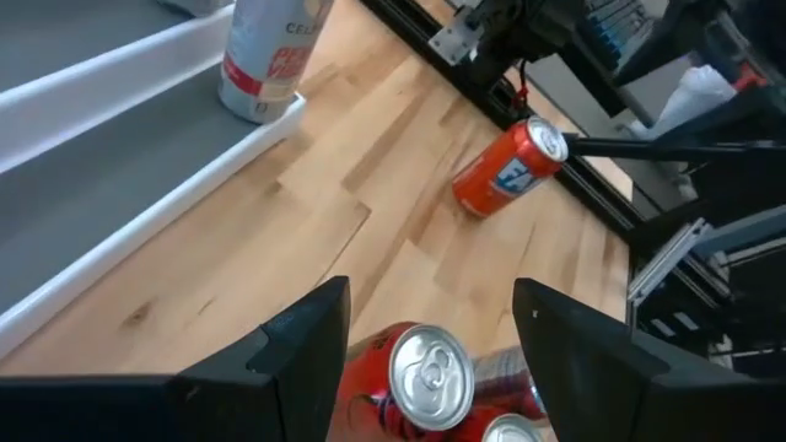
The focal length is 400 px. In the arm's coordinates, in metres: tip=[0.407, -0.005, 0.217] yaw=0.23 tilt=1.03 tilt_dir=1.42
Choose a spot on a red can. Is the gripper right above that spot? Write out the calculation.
Red can: at (418, 379)
Going straight down, the gripper lands at: (244, 403)
Gap right in the picture ~ 0.059 m
Gap up in the picture ~ 0.001 m
Picture right, in the arm's axes = (cos(yaw), sin(yaw)) = (cos(0.23), sin(0.23)) = (0.974, 0.228)
Picture up, in the arm's axes = (-sin(yaw), cos(yaw)) = (-0.228, 0.974)
Move = gap right * picture right + gap up * picture up = 0.059 * (0.974, 0.228) + 0.001 * (-0.228, 0.974) = (0.057, 0.014) m
Target = tip + move = (0.407, -0.005) + (0.057, 0.014) = (0.464, 0.009) m
Length of the move = sqrt(0.057**2 + 0.014**2) = 0.059 m
Lined up (within 0.02 m)? 0.059 >= 0.02, so no
